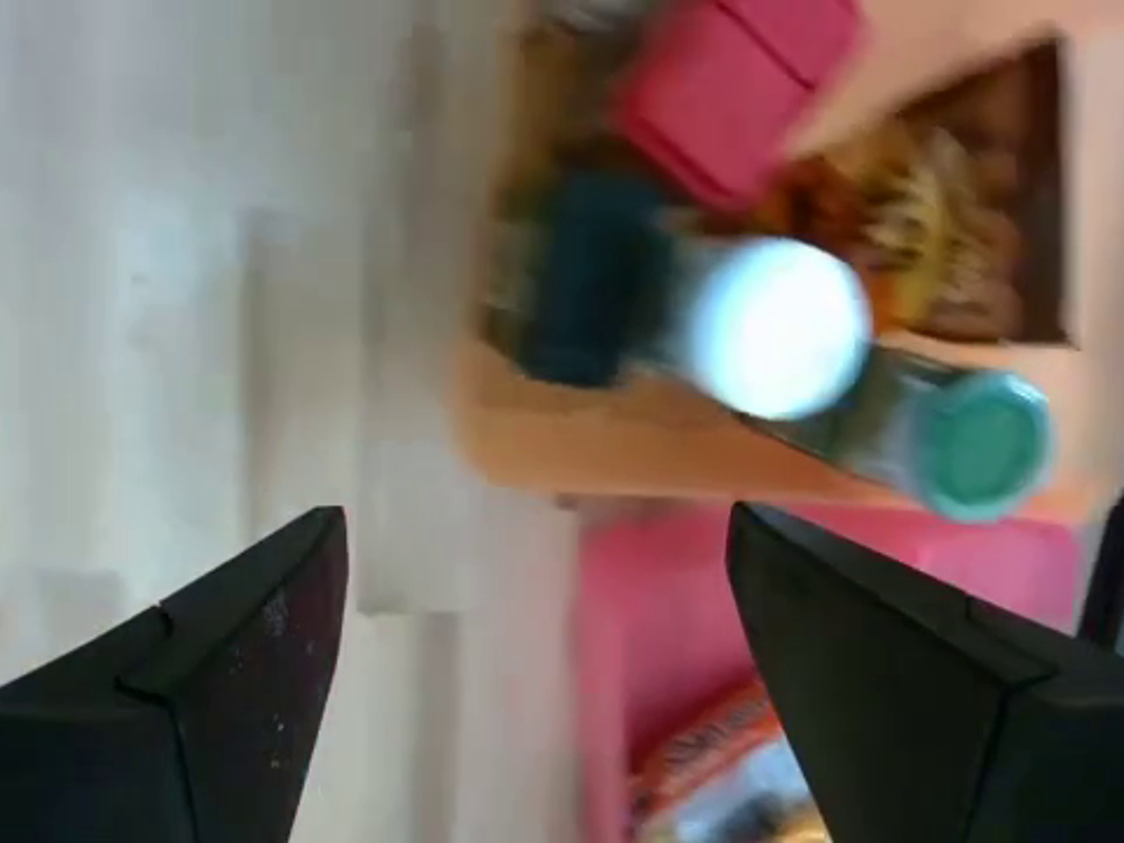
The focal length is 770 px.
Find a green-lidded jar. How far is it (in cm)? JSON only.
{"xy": [937, 429], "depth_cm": 20.8}
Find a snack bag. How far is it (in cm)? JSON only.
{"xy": [717, 780], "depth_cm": 30.8}
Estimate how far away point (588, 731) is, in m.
0.31
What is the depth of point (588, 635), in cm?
31.0
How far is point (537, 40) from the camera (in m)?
0.26
